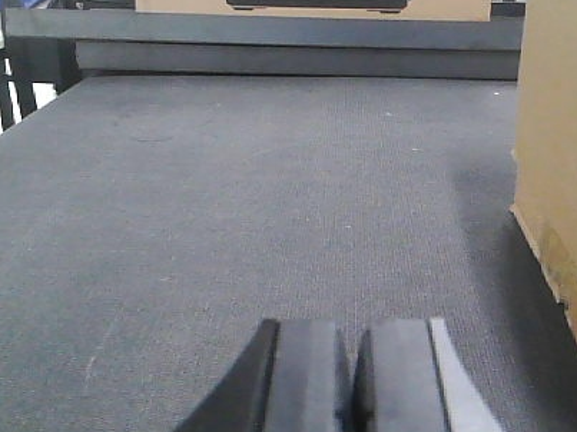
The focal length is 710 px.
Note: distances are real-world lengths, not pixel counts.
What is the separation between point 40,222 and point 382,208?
0.847 feet

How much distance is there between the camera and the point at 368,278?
0.46m

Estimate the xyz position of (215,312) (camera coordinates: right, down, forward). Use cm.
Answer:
(-4.3, 5.7, 42.9)

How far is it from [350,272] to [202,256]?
0.335 feet

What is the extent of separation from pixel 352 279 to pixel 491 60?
559mm

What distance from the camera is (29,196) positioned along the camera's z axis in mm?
592

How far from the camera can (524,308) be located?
1.383ft

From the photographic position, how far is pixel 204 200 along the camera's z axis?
576 millimetres

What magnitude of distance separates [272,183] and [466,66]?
432 mm

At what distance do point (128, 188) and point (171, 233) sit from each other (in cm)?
10.0

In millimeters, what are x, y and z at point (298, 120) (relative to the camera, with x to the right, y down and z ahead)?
(10, -103, 760)

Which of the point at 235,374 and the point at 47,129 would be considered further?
the point at 47,129

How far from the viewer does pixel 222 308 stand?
0.43 meters

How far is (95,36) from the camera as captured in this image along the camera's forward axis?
37.21 inches

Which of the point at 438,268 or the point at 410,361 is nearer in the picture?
the point at 410,361

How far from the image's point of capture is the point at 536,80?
0.45 m

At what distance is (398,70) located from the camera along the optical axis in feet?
3.05

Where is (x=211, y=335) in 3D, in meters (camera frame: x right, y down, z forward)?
(-0.043, 0.066, 0.407)

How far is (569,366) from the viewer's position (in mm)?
372

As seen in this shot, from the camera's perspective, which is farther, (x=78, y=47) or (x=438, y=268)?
(x=78, y=47)

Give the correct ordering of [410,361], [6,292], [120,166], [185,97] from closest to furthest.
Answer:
1. [410,361]
2. [6,292]
3. [120,166]
4. [185,97]

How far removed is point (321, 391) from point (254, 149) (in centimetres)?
60.3

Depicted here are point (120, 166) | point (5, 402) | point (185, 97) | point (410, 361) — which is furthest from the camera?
point (185, 97)
